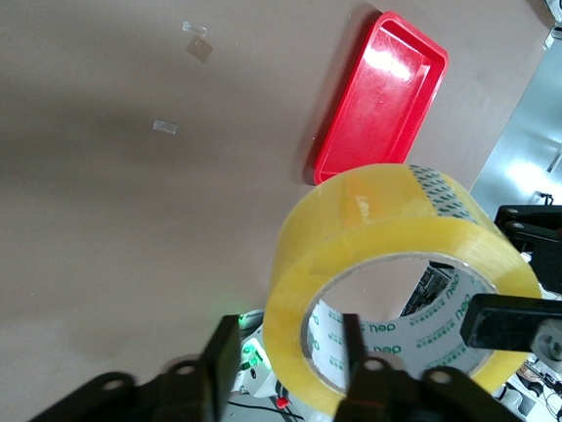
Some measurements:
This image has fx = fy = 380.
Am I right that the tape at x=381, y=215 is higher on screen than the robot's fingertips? yes
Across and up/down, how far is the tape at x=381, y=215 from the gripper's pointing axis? right: 41 millimetres / up: 49 millimetres
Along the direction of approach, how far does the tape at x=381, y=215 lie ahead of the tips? approximately 19 millimetres
